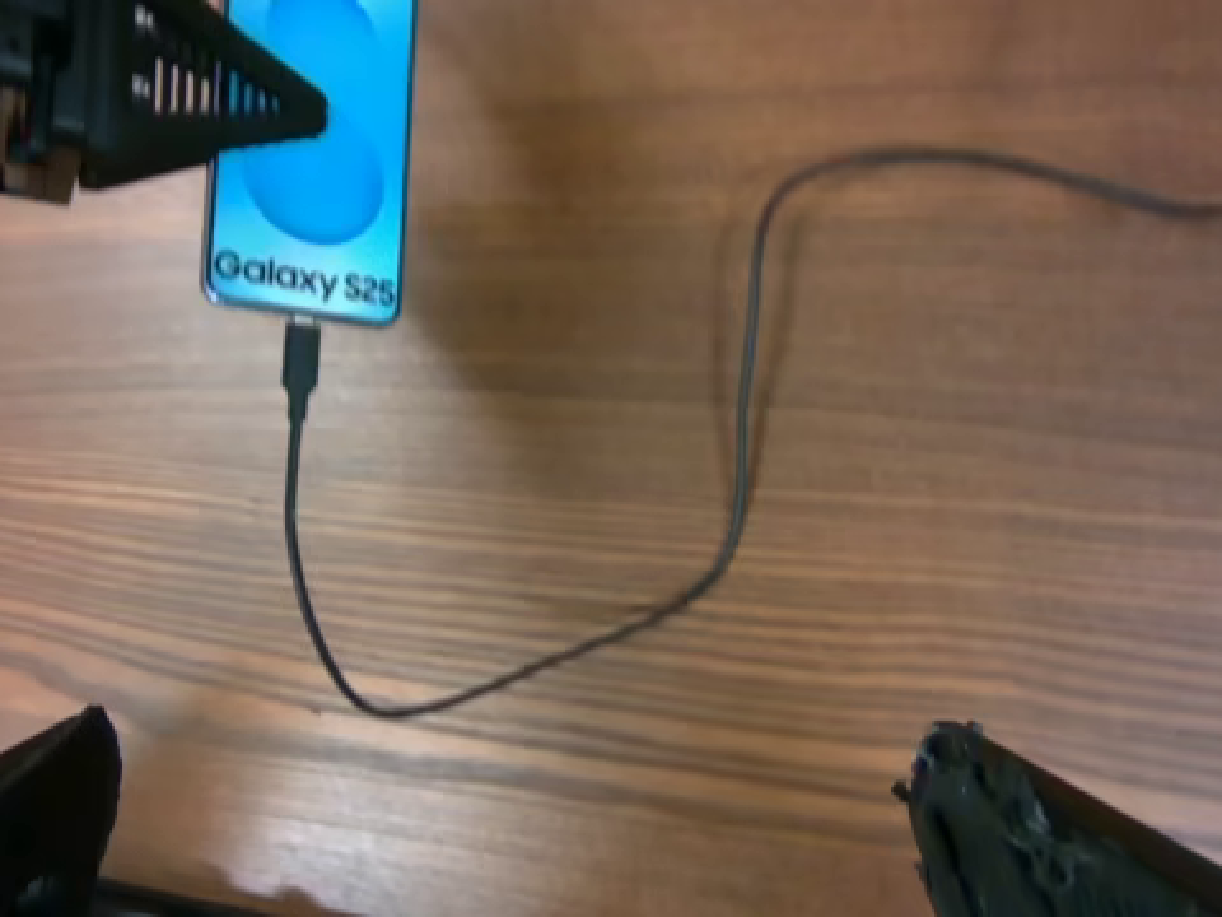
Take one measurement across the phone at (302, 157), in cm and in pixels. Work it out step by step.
Physical size ≈ 6.2 cm
Edge pixels: (222, 153), (407, 163)
Size in the image = sqrt((407 - 222)^2 + (163 - 153)^2) = 185 px
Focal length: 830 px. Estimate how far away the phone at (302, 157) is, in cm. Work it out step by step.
Distance = focal length * physical size / size in the image = 830 * 6.2 / 185 = 27.8 cm
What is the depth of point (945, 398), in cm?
33.9
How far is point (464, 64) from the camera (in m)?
0.399
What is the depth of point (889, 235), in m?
0.346
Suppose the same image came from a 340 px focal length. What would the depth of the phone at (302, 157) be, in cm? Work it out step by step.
Distance = focal length * physical size / size in the image = 340 * 6.2 / 185 = 11.4 cm
